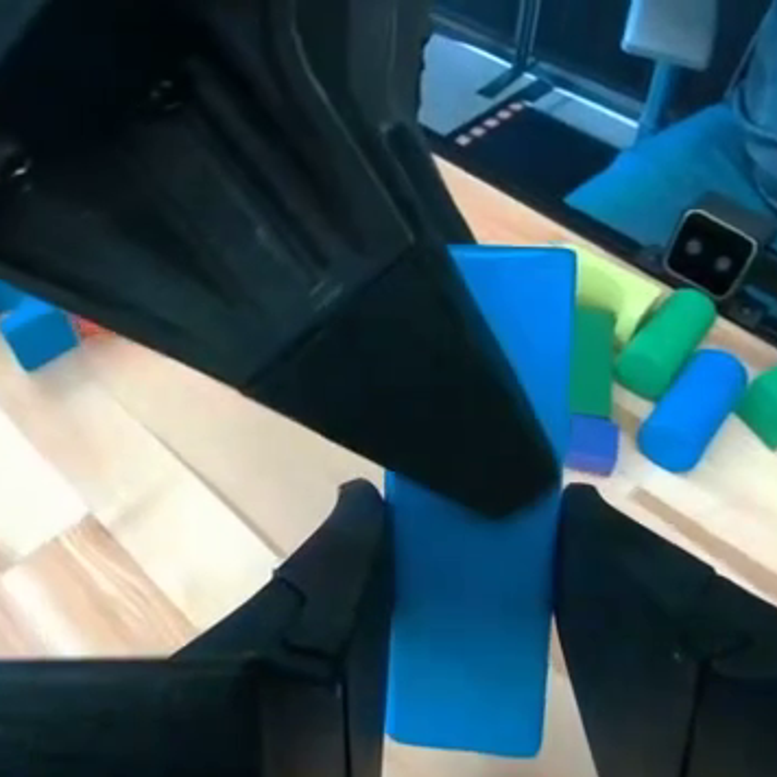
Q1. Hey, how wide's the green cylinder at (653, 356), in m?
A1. Probably around 0.027 metres.

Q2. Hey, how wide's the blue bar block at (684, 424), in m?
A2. Probably around 0.028 metres.

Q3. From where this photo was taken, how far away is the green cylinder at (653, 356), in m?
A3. I'd estimate 0.352 metres.

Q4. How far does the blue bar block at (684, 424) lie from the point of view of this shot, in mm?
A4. Estimated at 329 millimetres.

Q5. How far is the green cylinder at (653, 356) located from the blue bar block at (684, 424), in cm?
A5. 4.1 centimetres or so.

